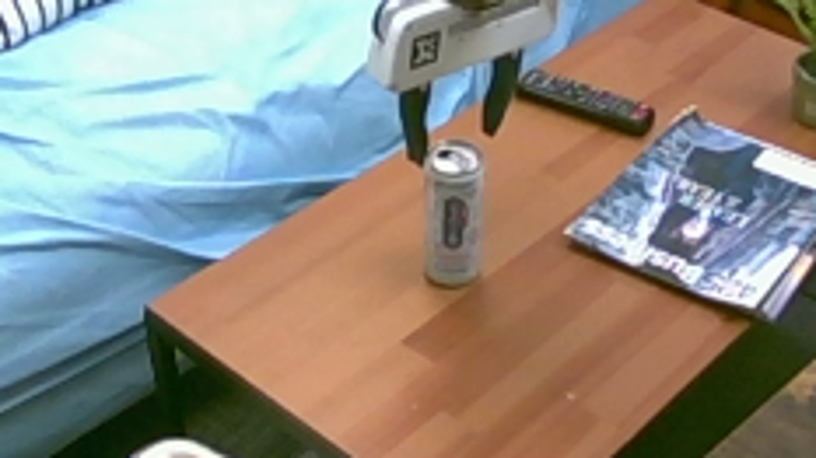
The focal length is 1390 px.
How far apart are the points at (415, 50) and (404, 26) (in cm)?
3.0
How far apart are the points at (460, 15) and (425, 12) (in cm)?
4.2
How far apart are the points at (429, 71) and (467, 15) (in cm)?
5.8
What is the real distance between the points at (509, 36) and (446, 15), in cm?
9.0
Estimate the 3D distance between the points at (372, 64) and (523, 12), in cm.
15.3
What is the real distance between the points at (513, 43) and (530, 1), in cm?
4.1
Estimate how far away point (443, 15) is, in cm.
117.2
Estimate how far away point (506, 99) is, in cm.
129.7
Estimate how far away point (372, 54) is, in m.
1.178
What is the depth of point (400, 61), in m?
1.166
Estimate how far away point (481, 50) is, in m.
1.227
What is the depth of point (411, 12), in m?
1.152
